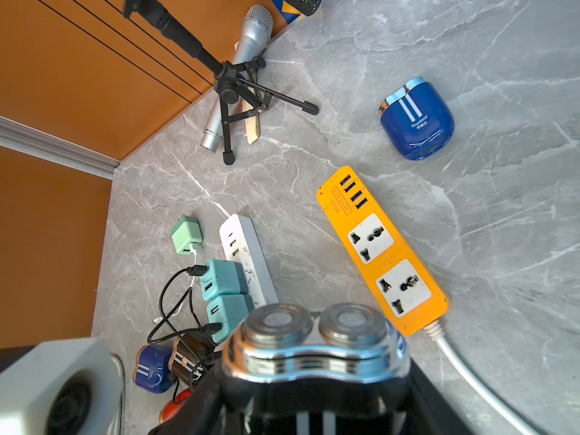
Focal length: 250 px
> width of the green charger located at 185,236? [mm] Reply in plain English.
The real width of the green charger located at 185,236 is roughly 49 mm.
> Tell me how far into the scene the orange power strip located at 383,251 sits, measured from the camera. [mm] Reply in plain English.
From where the picture was taken, the orange power strip located at 383,251 is about 227 mm away.
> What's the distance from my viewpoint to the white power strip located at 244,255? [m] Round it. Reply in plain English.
From where the picture was taken, the white power strip located at 244,255 is about 0.32 m away.
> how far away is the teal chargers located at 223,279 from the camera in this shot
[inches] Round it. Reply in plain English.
The depth of the teal chargers located at 223,279 is 11 in.
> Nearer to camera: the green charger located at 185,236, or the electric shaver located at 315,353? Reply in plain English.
Between the green charger located at 185,236 and the electric shaver located at 315,353, the lens is nearest to the electric shaver.
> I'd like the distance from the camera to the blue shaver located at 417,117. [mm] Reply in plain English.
The blue shaver located at 417,117 lies at roughly 236 mm from the camera.
